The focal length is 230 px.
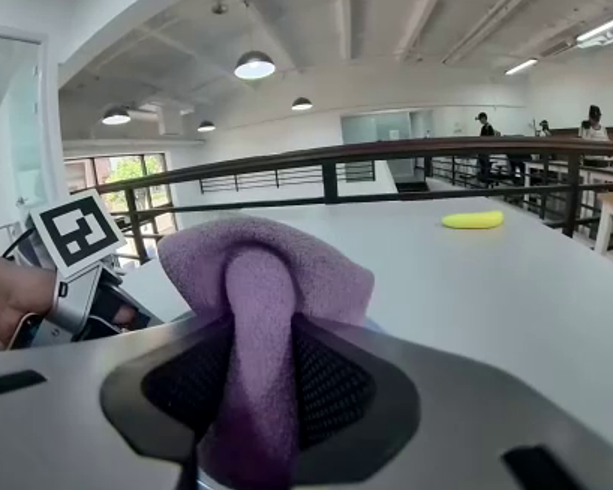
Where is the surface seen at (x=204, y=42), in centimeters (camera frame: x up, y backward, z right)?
(395.7, -306.6, -187.9)

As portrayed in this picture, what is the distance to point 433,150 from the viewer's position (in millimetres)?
861

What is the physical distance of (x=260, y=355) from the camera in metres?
0.106

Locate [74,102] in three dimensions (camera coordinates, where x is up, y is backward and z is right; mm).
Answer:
(2894, -2647, -4876)

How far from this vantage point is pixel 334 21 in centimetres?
336.2

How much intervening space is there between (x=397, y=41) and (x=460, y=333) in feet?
22.333

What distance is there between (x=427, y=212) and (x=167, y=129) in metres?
5.362

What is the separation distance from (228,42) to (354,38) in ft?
9.909

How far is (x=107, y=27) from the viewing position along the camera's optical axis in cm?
75.9

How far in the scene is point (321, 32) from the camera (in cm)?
367.1

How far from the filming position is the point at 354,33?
392.4 cm

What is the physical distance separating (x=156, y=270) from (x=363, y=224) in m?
0.560

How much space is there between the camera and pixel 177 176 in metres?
1.126

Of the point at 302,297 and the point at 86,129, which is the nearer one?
the point at 302,297

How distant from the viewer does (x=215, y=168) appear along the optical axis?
106.3 cm

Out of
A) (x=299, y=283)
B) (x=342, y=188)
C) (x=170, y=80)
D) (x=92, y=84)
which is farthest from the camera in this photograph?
(x=342, y=188)

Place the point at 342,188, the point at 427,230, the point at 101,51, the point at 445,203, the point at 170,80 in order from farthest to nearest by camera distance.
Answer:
the point at 342,188, the point at 170,80, the point at 101,51, the point at 445,203, the point at 427,230

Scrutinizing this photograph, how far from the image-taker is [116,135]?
3884 mm

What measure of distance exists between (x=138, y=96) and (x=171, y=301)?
6.414 m

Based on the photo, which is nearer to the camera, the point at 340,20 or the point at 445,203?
the point at 445,203

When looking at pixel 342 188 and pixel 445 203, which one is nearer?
pixel 445 203

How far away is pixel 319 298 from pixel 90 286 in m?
0.175

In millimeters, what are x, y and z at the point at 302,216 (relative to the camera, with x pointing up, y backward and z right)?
(99, -795, -15)
